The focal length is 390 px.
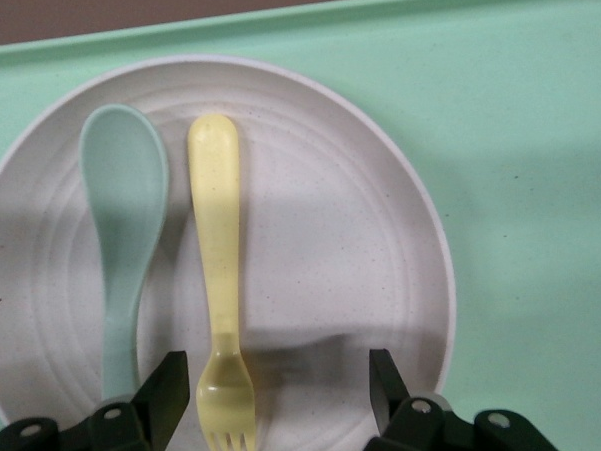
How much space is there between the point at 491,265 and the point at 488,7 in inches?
4.33

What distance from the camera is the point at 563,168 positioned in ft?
0.535

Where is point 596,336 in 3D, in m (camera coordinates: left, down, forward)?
(-0.131, 0.049, 0.168)

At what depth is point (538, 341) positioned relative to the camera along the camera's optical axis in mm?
170

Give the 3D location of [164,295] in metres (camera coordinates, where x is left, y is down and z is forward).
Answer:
(0.061, 0.032, 0.175)

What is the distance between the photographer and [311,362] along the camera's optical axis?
17.5cm

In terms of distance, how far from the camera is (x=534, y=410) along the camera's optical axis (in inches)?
6.83

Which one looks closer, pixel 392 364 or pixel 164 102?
pixel 392 364

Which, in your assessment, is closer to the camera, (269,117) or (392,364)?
(392,364)

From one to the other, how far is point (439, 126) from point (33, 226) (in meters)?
0.181

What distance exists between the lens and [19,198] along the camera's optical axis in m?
0.161

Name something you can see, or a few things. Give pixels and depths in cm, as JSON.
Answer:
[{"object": "fork", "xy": [221, 271], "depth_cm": 16.5}, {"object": "teal spoon", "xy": [125, 241], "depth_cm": 16.3}]

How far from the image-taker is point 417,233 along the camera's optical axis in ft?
0.520

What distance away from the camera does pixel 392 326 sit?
0.564 feet

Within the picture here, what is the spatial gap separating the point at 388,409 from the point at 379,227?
76 mm

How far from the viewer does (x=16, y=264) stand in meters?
0.167

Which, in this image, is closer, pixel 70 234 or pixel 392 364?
pixel 392 364

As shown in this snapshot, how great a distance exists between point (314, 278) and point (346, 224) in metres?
0.028
